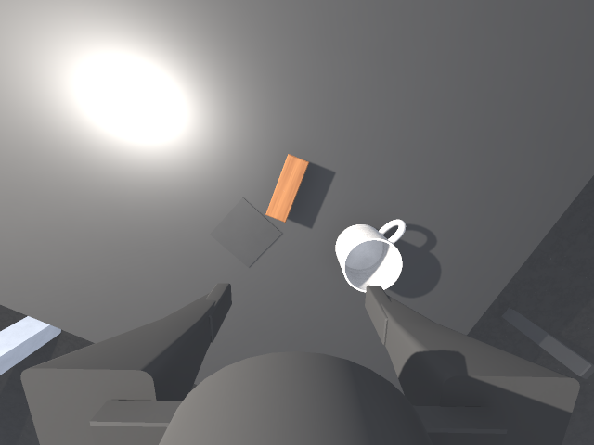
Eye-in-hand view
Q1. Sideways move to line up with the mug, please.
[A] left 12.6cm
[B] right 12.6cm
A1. [B]

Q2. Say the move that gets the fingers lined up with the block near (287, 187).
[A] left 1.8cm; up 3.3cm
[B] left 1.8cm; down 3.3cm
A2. [A]

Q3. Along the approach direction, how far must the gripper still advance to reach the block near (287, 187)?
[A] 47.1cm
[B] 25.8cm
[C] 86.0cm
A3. [B]

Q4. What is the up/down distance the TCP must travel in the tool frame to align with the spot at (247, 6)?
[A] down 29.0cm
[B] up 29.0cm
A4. [B]

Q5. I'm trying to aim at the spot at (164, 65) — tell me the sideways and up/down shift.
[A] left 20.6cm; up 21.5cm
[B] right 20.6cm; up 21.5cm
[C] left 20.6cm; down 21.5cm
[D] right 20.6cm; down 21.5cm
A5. [A]

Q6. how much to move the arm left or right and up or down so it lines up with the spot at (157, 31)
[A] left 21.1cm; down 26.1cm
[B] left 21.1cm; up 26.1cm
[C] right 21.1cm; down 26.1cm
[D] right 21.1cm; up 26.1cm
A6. [B]

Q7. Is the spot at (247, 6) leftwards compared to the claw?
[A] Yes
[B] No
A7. [A]

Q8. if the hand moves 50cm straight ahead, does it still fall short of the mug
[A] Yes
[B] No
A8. [B]

